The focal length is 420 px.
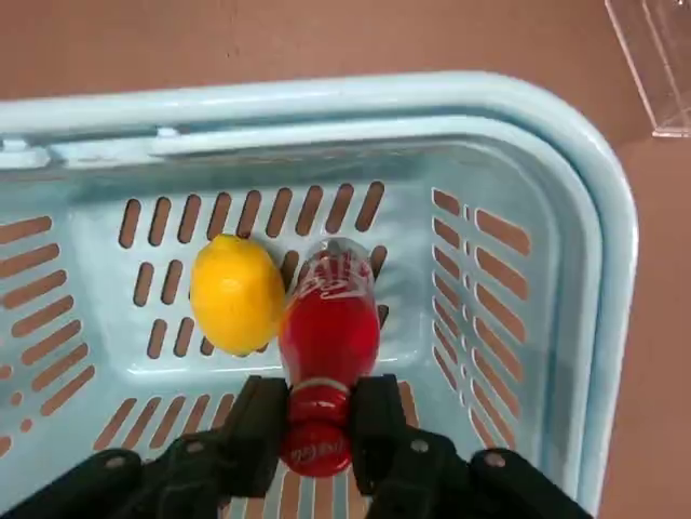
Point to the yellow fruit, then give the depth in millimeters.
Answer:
(236, 295), 261 millimeters

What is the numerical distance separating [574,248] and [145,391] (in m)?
0.32

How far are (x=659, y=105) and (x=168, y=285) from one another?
371 mm

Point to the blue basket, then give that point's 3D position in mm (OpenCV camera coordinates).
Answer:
(323, 96), at (-7, -45, 112)

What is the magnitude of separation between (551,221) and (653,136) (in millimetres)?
219

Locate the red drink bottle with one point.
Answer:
(327, 315)

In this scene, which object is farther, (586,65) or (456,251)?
(586,65)

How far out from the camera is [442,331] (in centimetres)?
29.1

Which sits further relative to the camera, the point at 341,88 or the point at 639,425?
the point at 639,425

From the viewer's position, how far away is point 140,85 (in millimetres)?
276

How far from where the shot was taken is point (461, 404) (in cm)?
25.8

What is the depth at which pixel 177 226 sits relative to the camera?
30.4 cm

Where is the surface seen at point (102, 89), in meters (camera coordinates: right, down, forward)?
(-0.165, -0.117, 0.276)

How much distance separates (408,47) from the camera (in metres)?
0.27

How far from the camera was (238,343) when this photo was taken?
27.6 centimetres

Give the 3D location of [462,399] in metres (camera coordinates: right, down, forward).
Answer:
(0.071, 0.084, 0.259)

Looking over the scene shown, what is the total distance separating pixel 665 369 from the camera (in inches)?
13.58

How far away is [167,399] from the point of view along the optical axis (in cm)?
32.2

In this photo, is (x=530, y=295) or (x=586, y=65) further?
(x=586, y=65)

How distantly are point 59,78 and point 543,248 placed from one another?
12.31 inches
